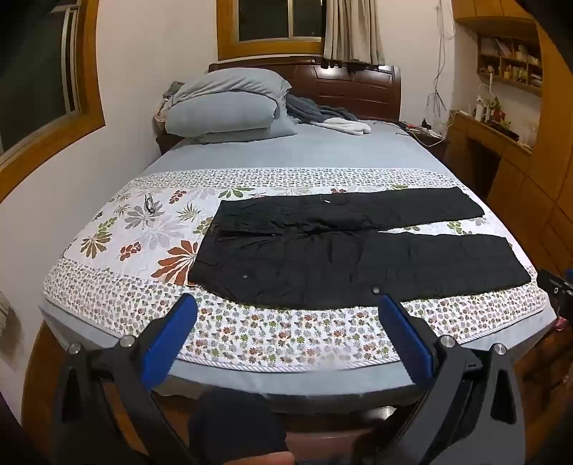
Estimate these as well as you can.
Tell me the distance from the camera to point (110, 151).
(A) 2.39 metres
(B) 5.09 metres
(C) 1.12 metres
(D) 0.53 metres
-> C
is point (474, 288) closer than 0.7 metres to the camera
(A) No
(B) Yes
-> B
Based on this photo, what's the distance between point (470, 165) and point (110, 151)?
(A) 3.19 metres
(B) 0.80 metres
(C) 6.38 metres
(D) 1.60 metres
-> A
Find the distance between point (317, 137) and point (210, 64).
(A) 0.91 metres
(B) 2.22 metres
(C) 1.43 metres
(D) 3.47 metres
-> C
What is the depth value of point (210, 64)?
(A) 1.54 metres
(B) 2.55 metres
(C) 4.22 metres
-> A
Point (317, 137) — depth?
(A) 2.69 metres
(B) 1.24 metres
-> B
Straight-line distance, point (303, 344) to point (386, 104)?
(A) 4.47 metres
(B) 2.11 metres
(C) 9.47 metres
-> B
